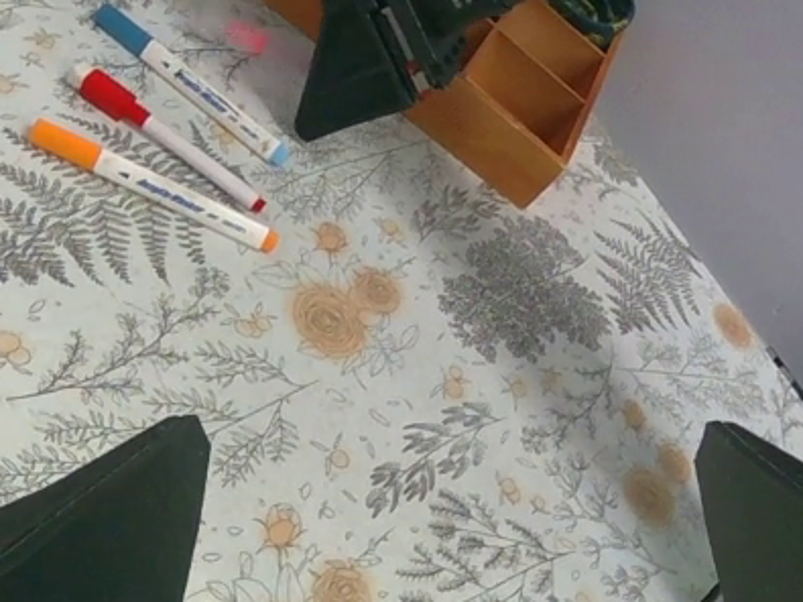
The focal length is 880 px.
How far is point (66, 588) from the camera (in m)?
0.096
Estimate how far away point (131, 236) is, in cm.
40.8
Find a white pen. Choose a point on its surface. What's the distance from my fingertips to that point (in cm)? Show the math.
Where the fingertips would meet: pixel (457, 441), depth ~ 14.9 cm
White pen: pixel (114, 25), depth ~ 46.2 cm
Forward = object depth - fingertip depth = 46.2 - 14.9 = 31.3 cm
Right of the fingertips ~ -18.7 cm
Down from the fingertips ~ -18.1 cm
Distance = sqrt(forward**2 + right**2 + down**2) = sqrt(31.3**2 + (-18.7)**2 + (-18.1)**2) = 40.7 cm
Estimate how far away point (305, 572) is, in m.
0.371
